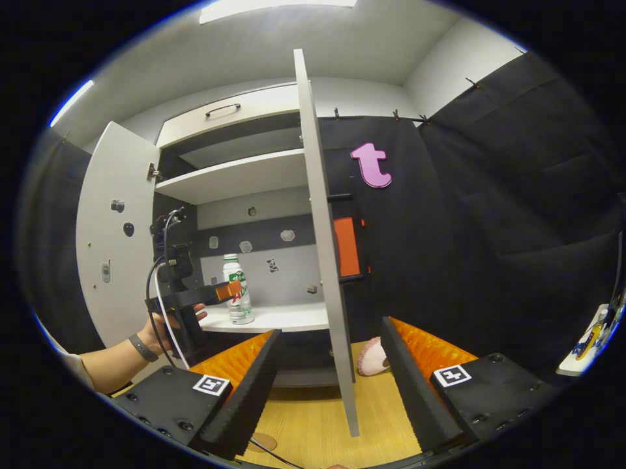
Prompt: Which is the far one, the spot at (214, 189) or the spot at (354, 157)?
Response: The spot at (354, 157)

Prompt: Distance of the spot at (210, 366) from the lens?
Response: 8.3 centimeters

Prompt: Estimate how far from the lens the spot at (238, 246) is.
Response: 78.5 centimeters

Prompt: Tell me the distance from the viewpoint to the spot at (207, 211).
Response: 78.5 centimeters

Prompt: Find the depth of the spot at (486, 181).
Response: 67.4 centimeters

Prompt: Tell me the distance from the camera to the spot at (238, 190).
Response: 68.4 centimeters

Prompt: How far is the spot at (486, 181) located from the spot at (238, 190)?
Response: 104.4 centimeters

